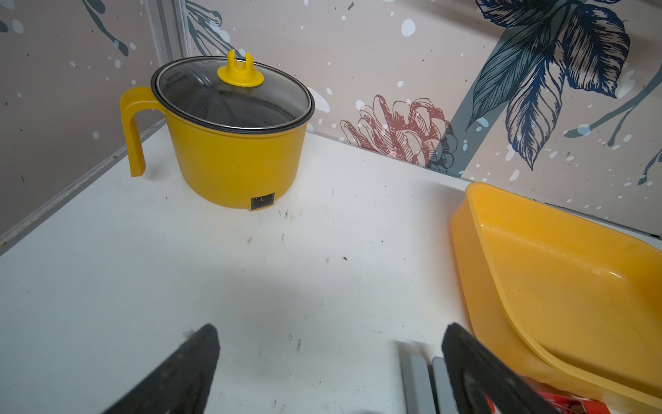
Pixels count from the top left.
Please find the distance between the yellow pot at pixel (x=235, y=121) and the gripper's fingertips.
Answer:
20.0 centimeters.
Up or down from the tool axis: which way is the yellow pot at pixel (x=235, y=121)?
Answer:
Up.
